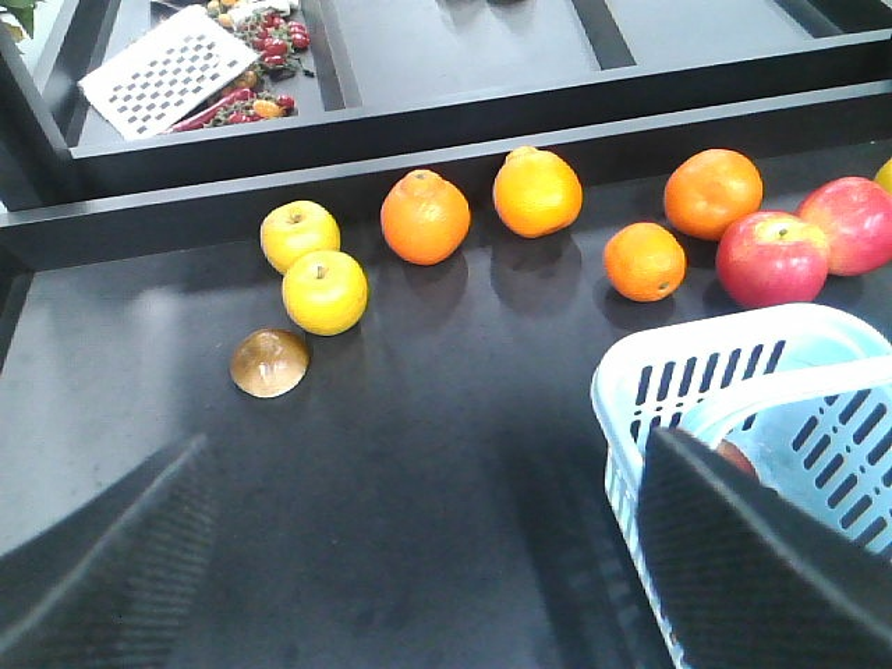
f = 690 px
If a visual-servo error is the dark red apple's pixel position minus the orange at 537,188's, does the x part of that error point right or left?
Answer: right
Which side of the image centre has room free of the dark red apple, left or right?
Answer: left
